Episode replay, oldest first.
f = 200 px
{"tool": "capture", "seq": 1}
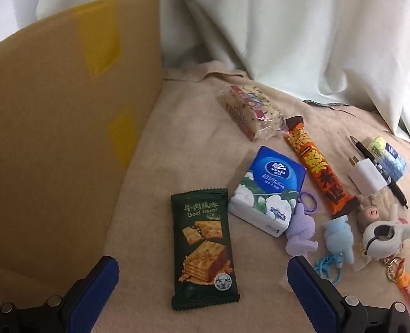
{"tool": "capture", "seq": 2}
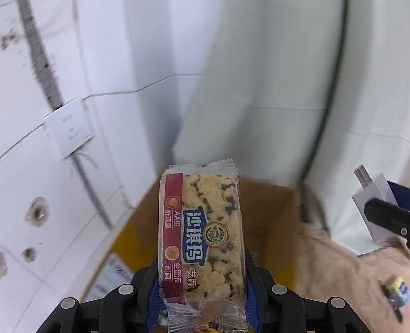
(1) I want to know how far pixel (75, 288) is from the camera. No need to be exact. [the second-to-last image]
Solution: 6 centimetres.
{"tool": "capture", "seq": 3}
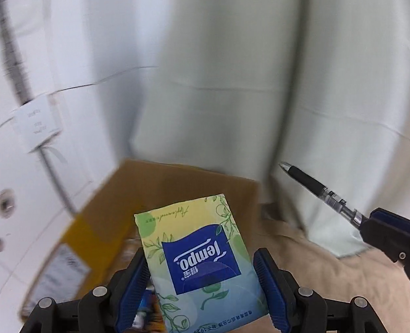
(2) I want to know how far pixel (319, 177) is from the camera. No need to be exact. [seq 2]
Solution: 32 centimetres.
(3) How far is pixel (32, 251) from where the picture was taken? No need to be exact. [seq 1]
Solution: 7 centimetres.
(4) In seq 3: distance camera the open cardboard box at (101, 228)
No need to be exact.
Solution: 28 centimetres.
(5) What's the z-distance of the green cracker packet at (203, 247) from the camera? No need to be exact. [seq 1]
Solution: 14 centimetres.
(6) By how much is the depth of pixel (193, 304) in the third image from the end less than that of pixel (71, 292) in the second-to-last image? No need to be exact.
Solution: 19 centimetres.
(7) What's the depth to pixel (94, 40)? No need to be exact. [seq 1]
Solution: 10 centimetres.
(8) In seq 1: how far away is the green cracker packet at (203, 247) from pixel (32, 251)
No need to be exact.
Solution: 11 centimetres.
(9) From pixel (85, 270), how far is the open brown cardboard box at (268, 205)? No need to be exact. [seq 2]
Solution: 42 centimetres.
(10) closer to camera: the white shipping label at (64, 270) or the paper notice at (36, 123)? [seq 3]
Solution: The white shipping label.
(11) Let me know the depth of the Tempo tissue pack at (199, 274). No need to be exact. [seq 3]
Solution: 8 centimetres.
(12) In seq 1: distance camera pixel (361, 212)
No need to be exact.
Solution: 17 centimetres.
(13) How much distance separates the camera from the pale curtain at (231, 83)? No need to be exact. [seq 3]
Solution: 22 centimetres.
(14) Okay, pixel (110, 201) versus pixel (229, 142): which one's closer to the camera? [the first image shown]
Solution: Pixel (110, 201).
